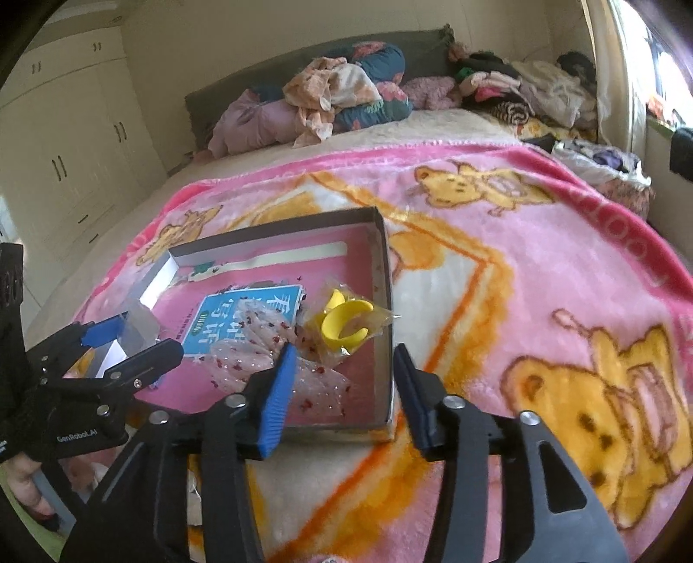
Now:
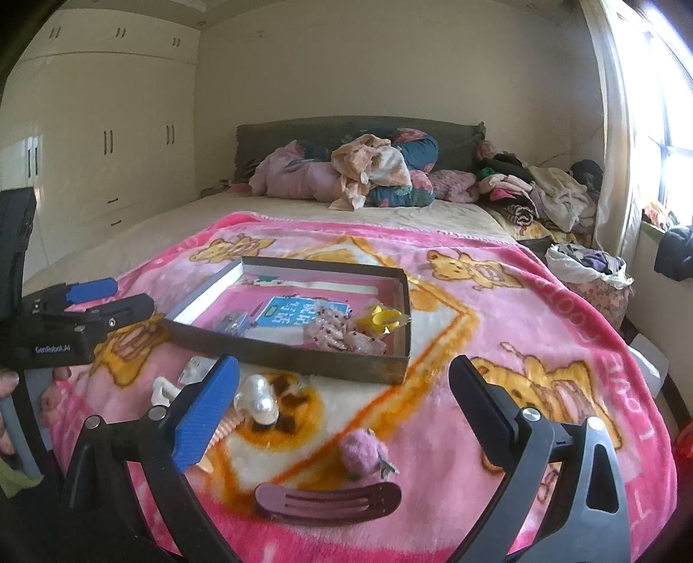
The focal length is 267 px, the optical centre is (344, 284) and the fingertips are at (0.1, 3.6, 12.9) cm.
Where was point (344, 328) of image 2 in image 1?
[281, 346]
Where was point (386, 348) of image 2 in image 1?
[348, 383]
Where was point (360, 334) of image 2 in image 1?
[304, 360]
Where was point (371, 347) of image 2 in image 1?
[319, 385]
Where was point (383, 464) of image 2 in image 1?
out of view
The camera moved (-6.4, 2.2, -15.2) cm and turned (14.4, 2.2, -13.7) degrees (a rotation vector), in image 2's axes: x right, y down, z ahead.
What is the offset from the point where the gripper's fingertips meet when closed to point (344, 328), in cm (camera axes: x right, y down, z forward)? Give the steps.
Same point in image 1: (281, 346)
Lens distortion: small
Without the rotation = (281, 346) rotated by (-14.4, -2.2, 13.7) degrees = (241, 403)
Disparity in x = 241 - 344 = -103 px
Pixels from centre = 241 - 344 = -103 px
Depth = (focal length * move right - pixels from centre * move ahead) / disparity = (267 * (-6.4) - (-103) * (-15.2)) / (-103) = (-1708.8 - 1565.6) / (-103) = -3274.4 / (-103) = 31.8 cm
Right of the camera ≈ 0.1 cm
Down from the camera ≈ 5.4 cm
Offset = (right, down, depth) - fingertips = (0.1, 5.4, 31.8) - (0.1, 3.6, 12.9) = (0.0, 1.8, 18.9) cm
Between the fingers? no
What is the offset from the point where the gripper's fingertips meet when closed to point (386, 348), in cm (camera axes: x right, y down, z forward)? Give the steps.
Same point in image 1: (348, 383)
Lens distortion: small
Without the rotation = (348, 383) rotated by (-14.4, -2.2, 13.7) degrees = (302, 465)
Disparity in y = 465 - 348 = 117 px
Pixels from centre = 465 - 284 = 181 px
Depth = (focal length * move down - pixels from centre * move ahead) / disparity = (267 * 2.2 - 181 * (-15.2)) / 117 = (587.4 - (-2751.2)) / 117 = 3338.6 / 117 = 28.5 cm
Right of the camera ≈ 4.6 cm
Down from the camera ≈ 7.1 cm
Offset = (right, down, depth) - fingertips = (4.6, 7.1, 28.5) - (0.1, 3.6, 12.9) = (4.5, 3.5, 15.6) cm
Between the fingers? no
